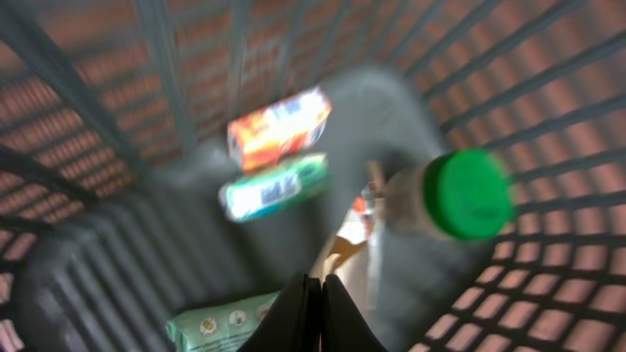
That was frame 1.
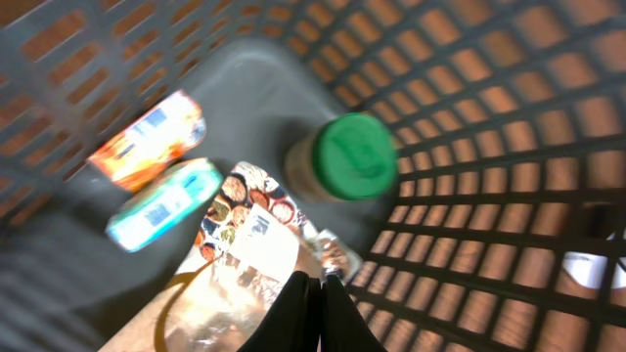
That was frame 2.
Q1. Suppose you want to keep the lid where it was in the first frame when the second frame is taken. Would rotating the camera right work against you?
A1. Yes

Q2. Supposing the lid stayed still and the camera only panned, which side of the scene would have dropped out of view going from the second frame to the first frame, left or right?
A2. Right

